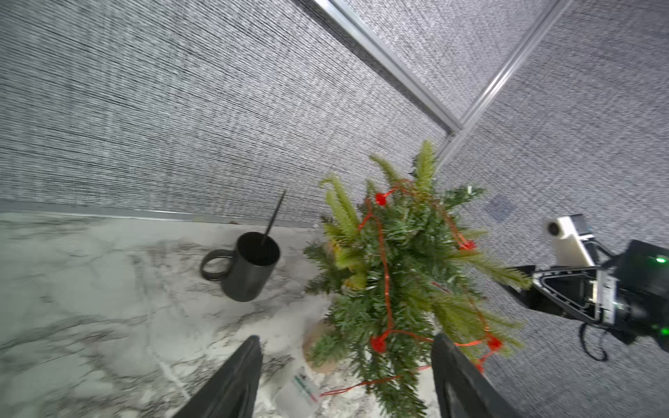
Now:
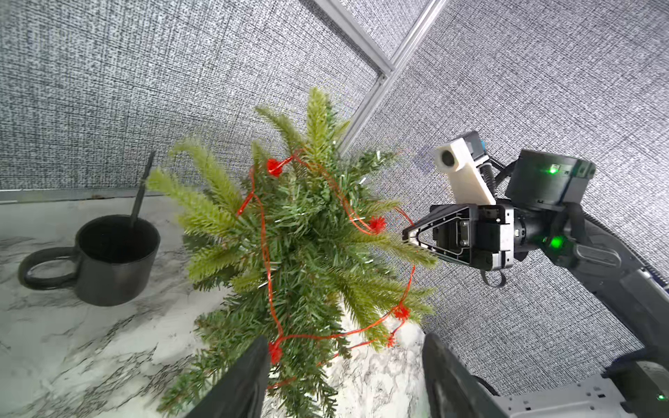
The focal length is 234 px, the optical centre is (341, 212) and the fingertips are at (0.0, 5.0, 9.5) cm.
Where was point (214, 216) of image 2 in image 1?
[347, 226]
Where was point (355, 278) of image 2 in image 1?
[445, 299]
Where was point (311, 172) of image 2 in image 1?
[415, 200]
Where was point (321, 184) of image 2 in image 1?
[423, 210]
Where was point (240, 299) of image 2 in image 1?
[356, 294]
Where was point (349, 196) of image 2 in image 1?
[444, 221]
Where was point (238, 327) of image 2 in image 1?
[354, 316]
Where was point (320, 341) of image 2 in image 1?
[420, 342]
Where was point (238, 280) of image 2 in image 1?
[353, 280]
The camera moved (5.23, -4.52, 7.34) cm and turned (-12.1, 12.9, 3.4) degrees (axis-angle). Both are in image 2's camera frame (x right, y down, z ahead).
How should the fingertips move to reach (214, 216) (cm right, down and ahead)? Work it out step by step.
Same point in image 1: (347, 226)
Lens distortion: small
With the camera's turn undone = (347, 226) rotated by (12.1, -12.9, -3.4) degrees = (293, 177)
Parallax in x = 293 - 214 = 79 px
Pixels from centre = 293 - 341 = -48 px
Depth = (focal length * move right - pixels from centre * move ahead) / parallax = (234 * 5.23 - (-48) * 7.34) / 79 = (1223.82 - (-352.32)) / 79 = 1576.14 / 79 = 20.0 cm
Right of the camera = (x - centre x) * depth / focal length = (214 - 341) * 20.0 / 234 = -10.9 cm
Down from the camera = (y - centre y) * depth / focal length = (216 - 212) * 20.0 / 234 = 0.3 cm
Offset = (right, down, depth) - fingertips = (-10.9, 0.3, 20.0) - (0.0, 5.0, 9.5) = (-10.9, -4.7, 10.5) cm
If I closed now, would that point be between the fingertips? no
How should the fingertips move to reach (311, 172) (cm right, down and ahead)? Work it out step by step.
Same point in image 1: (415, 200)
Lens distortion: small
With the camera's turn undone = (415, 200) rotated by (12.1, -12.9, -3.4) degrees = (359, 148)
Parallax in x = 359 - 311 = 48 px
Pixels from centre = 359 - 341 = 18 px
Depth = (focal length * move right - pixels from centre * move ahead) / parallax = (234 * 5.23 - 18 * 7.34) / 48 = (1223.82 - 132.12) / 48 = 1091.7 / 48 = 22.7 cm
Right of the camera: about -2.9 cm
Down from the camera: about -3.7 cm
Offset = (right, down, depth) - fingertips = (-2.9, -3.7, 22.7) - (0.0, 5.0, 9.5) = (-2.9, -8.7, 13.2) cm
If I closed now, would that point be between the fingertips? no
